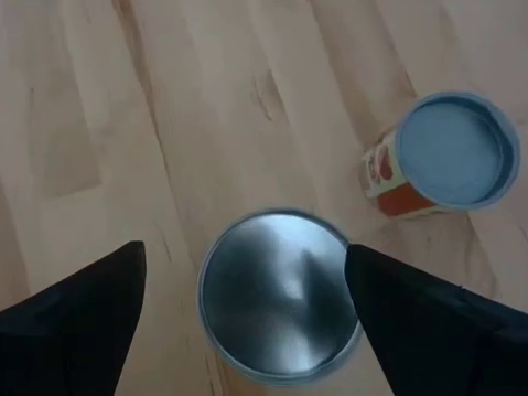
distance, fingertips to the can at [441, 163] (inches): 5.6
